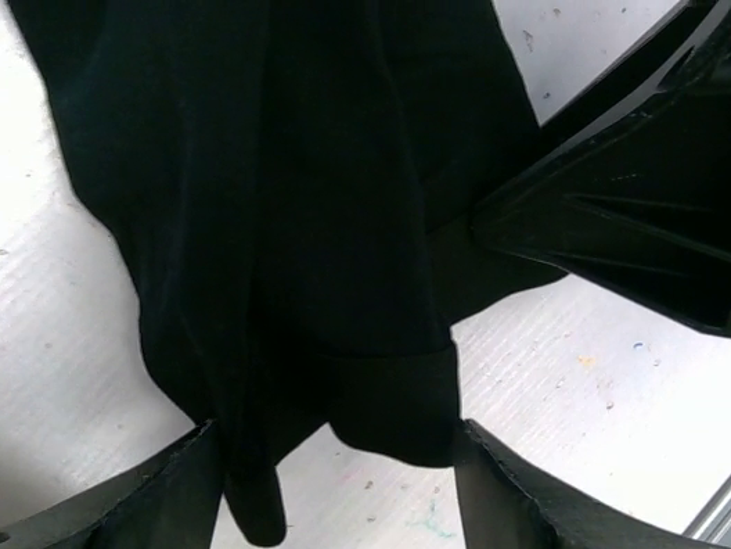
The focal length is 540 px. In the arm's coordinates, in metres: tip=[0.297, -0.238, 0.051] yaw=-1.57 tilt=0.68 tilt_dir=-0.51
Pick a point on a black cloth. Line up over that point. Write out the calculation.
Black cloth: pixel (272, 153)
Spot straight below the gripper: (327, 409)
Error right in the picture ~ -0.013 m
Error up in the picture ~ 0.072 m
Picture right, in the arm's axes = (cos(yaw), sin(yaw)) = (cos(-1.57), sin(-1.57)) = (0.001, -1.000)
Picture up, in the arm's axes = (-sin(yaw), cos(yaw)) = (1.000, 0.001)
Move = error right * picture right + error up * picture up = -0.013 * (0.001, -1.000) + 0.072 * (1.000, 0.001) = (0.072, 0.013) m
Goal = tip + move = (0.297, -0.238) + (0.072, 0.013) = (0.369, -0.225) m
Distance to move = sqrt(0.072**2 + 0.013**2) = 0.073 m
Lined up before moving (within 0.02 m)? 0.073 >= 0.02, so no
